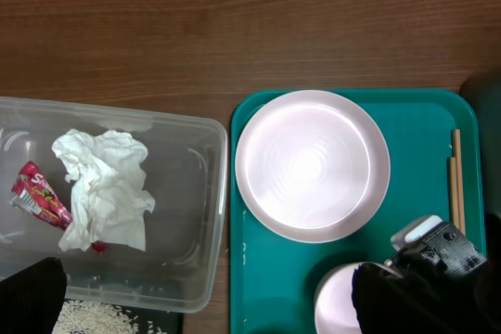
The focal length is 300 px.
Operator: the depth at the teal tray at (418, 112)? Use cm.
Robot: 39 centimetres
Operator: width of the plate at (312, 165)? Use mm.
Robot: 188 millimetres
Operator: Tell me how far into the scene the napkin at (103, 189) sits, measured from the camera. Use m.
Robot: 0.33 metres
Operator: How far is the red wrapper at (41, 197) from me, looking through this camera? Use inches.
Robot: 14 inches
